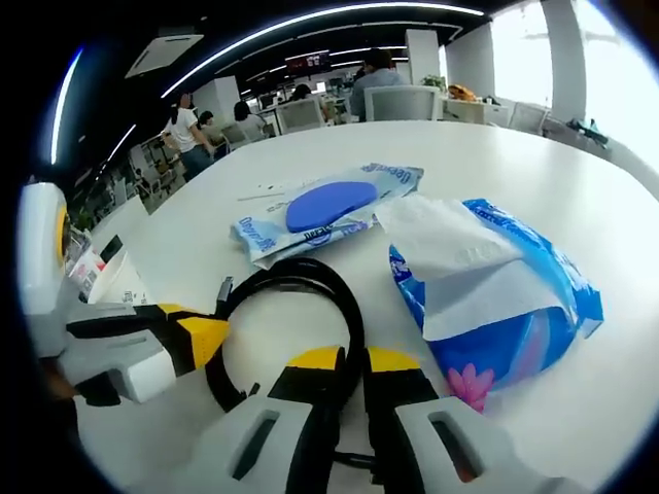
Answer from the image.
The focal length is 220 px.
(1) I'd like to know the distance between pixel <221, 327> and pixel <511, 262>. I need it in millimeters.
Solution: It comes to 179 mm.
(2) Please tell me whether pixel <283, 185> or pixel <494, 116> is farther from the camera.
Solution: Pixel <494, 116> is deeper.
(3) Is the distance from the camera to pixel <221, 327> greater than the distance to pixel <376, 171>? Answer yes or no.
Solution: no
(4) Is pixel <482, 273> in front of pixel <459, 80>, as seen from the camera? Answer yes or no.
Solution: yes
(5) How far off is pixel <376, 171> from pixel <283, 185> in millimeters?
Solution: About 174 mm, straight-line.
